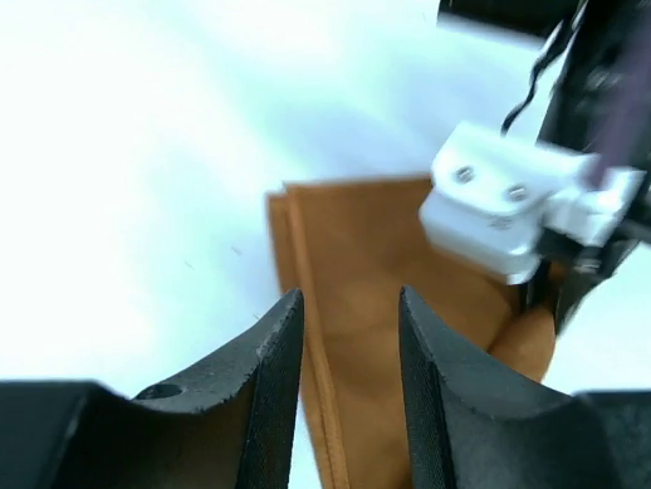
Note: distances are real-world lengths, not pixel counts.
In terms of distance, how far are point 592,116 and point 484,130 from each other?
7.0 cm

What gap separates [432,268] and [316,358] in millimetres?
98

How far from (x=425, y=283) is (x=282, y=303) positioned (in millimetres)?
192

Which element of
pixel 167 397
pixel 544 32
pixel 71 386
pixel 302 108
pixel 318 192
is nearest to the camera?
pixel 71 386

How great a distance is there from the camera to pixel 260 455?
0.267 feet

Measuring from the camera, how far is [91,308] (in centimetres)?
27.3

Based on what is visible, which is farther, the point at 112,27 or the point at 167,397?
the point at 112,27

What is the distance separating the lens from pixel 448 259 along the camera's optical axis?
322mm

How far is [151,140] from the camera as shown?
0.33 metres

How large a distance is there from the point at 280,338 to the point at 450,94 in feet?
1.10

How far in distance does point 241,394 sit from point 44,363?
0.743 feet

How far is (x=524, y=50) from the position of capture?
17.04 inches

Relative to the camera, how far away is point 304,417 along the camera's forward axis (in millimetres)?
265

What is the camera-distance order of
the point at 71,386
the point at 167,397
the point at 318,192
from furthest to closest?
the point at 318,192, the point at 167,397, the point at 71,386

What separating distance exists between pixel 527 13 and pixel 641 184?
89 mm

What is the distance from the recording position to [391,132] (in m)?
0.36

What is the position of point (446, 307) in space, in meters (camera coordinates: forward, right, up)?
(0.306, 0.076, -0.039)

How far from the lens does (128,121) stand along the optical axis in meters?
0.33

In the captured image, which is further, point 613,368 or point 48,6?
point 48,6

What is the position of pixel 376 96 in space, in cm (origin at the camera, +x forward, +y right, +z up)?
(37.7, 3.9, 11.5)

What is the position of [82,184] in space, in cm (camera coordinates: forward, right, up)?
(30.5, -14.7, 3.7)

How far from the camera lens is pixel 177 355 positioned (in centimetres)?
27.0

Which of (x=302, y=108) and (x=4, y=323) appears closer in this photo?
(x=4, y=323)
